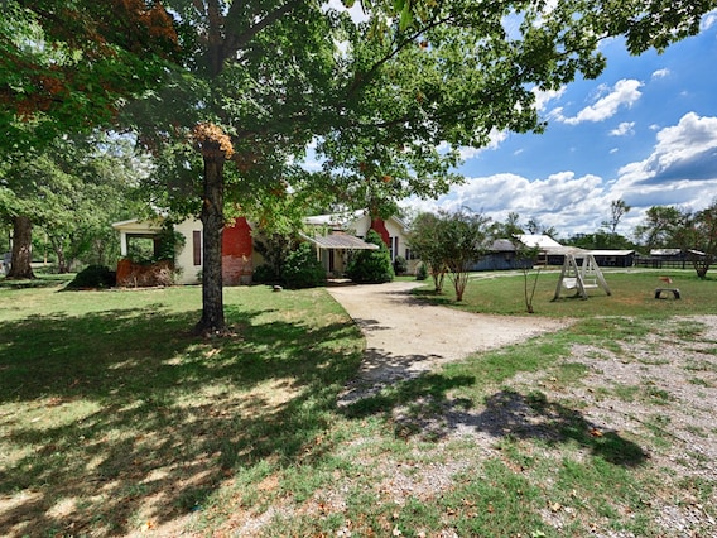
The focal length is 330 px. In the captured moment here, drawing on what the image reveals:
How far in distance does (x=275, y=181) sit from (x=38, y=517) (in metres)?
6.84

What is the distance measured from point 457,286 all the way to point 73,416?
12.6m

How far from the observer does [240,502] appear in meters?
2.70

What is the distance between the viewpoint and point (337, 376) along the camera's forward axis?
5442mm

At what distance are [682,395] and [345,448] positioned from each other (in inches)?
189

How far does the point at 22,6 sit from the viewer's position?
14.1 feet

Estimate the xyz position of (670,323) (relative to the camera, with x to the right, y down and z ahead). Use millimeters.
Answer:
(8518, 1492, 8650)

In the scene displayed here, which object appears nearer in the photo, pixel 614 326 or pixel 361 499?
pixel 361 499

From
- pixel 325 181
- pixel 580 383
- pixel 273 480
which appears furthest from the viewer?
pixel 325 181

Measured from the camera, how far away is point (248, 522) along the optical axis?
98.0 inches

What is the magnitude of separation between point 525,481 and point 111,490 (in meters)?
3.55

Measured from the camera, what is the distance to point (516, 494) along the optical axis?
2.63 meters

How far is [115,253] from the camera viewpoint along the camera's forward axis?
3198 centimetres

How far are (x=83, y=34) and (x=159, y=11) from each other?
115cm

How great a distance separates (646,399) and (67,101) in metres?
8.26

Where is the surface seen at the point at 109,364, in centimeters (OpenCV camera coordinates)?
(-449, 172, 618)

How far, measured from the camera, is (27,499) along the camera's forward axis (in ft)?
9.36

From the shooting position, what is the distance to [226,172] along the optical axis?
9.25 meters

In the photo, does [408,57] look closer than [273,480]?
No

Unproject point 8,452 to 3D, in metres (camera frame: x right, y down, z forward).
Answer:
(-3.56, 1.87, 3.53)

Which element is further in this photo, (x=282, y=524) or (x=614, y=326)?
(x=614, y=326)

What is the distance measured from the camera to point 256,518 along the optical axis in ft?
8.27

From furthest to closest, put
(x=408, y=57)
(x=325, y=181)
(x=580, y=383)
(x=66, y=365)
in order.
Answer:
(x=325, y=181), (x=408, y=57), (x=66, y=365), (x=580, y=383)
